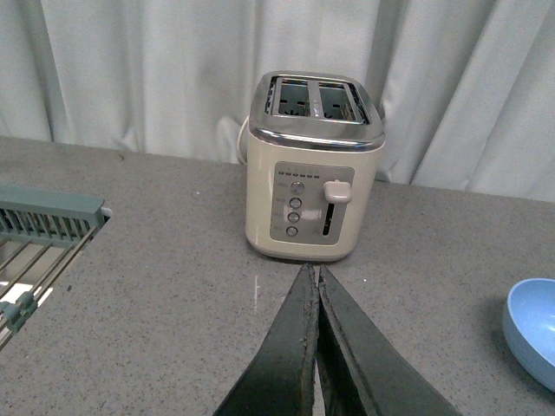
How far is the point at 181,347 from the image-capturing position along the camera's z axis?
1.151ft

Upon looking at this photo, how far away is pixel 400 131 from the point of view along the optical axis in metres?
0.574

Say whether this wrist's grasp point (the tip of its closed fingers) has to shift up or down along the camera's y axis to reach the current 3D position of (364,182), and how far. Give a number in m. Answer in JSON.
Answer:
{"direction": "up", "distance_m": 0.052}

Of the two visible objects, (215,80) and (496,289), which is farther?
(215,80)

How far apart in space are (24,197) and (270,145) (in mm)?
432

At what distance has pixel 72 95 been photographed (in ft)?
2.029

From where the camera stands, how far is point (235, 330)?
37.1cm

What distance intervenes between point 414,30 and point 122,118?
1.707 feet

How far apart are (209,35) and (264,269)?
0.374 metres

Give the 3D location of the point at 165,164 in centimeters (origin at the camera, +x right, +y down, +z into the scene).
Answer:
(-21.1, -9.2, 65.2)

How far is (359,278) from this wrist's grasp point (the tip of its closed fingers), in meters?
0.365

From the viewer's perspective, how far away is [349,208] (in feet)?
1.297

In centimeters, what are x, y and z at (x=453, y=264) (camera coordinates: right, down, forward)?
(24.9, 7.3, 48.4)

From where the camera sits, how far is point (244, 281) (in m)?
0.428

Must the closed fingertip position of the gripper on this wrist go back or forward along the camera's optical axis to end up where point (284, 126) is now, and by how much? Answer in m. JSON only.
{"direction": "forward", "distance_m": 0.256}

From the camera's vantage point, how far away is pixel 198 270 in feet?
1.437

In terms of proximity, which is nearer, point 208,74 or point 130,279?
point 130,279

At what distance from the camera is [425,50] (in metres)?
0.492

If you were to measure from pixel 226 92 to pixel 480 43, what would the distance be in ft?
1.302

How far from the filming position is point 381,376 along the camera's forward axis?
0.061 metres

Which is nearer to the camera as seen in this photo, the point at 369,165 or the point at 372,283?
the point at 369,165

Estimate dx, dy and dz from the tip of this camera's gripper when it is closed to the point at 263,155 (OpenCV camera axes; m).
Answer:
(-0.025, -0.079, 0.262)

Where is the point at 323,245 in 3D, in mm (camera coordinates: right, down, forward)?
(57, 40, 427)

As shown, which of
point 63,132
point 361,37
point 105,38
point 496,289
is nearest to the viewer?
point 496,289

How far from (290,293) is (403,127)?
552 mm

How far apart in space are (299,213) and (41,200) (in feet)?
1.363

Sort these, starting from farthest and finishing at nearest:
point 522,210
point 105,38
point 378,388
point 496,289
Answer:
point 522,210 → point 105,38 → point 496,289 → point 378,388
